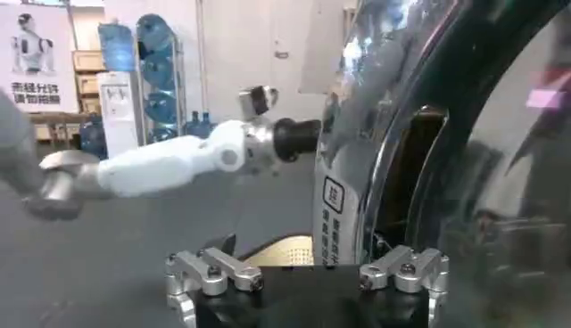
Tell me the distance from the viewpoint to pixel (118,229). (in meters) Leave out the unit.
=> 1.46
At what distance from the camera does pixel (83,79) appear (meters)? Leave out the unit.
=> 3.02
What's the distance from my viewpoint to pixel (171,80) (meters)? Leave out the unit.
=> 2.72
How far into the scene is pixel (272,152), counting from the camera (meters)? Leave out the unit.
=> 0.43
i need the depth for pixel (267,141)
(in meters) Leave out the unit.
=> 0.43
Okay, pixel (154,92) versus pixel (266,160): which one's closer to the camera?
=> pixel (266,160)
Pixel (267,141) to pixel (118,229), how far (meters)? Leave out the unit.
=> 1.36
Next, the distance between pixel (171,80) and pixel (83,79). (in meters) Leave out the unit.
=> 1.11
